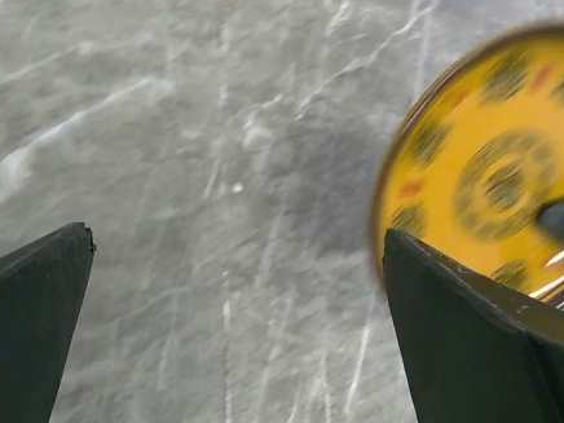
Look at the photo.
distance from camera to point <409, 23>? Reply in plain English. -> About 16.3 inches from the camera.
What's the depth to point <377, 263>? Reply in plain English. -> 8.6 inches.
In this image, which is closer: point <542, 339> or point <124, 241>? Reply in plain English. -> Point <542, 339> is in front.
Relative to the camera, is point <458, 325> farther off than point <272, 49>? (Y/N) -> N.
Tell me if point <470, 73> is nearer to the camera than 3 inches. (Y/N) -> N.
